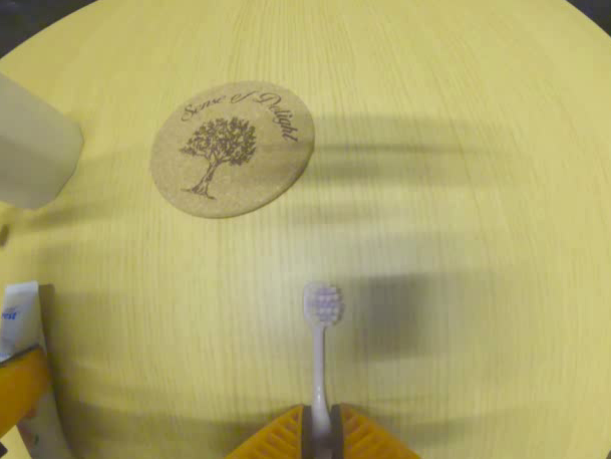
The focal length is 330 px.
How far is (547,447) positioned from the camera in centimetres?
19.4

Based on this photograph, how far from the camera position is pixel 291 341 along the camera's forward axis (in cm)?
25.8

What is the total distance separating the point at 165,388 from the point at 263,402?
102mm

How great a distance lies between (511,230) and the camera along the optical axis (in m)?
0.266

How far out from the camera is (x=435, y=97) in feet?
1.028

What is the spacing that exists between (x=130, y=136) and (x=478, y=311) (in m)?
0.436

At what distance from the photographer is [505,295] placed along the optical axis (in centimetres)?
25.0

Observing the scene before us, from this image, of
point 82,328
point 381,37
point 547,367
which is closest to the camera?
point 547,367

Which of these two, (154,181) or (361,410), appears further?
(154,181)

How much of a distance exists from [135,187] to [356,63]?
11.65 inches

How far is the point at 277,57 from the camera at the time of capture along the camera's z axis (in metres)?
0.349

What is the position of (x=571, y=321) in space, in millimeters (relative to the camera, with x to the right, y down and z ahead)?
(272, 95, 233)

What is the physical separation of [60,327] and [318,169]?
0.360 m

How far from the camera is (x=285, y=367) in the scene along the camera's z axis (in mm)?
253

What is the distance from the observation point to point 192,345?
10.52 inches

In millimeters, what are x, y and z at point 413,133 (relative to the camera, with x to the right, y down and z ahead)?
(107, -114, 301)

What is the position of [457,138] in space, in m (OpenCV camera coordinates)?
(0.154, -0.112, 0.296)

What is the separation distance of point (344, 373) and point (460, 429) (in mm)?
132

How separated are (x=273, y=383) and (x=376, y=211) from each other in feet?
0.644

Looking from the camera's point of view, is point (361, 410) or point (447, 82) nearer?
point (361, 410)

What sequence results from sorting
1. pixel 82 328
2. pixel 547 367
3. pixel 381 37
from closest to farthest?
pixel 547 367 < pixel 82 328 < pixel 381 37

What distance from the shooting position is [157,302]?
0.282 metres

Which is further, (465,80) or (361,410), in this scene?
(465,80)
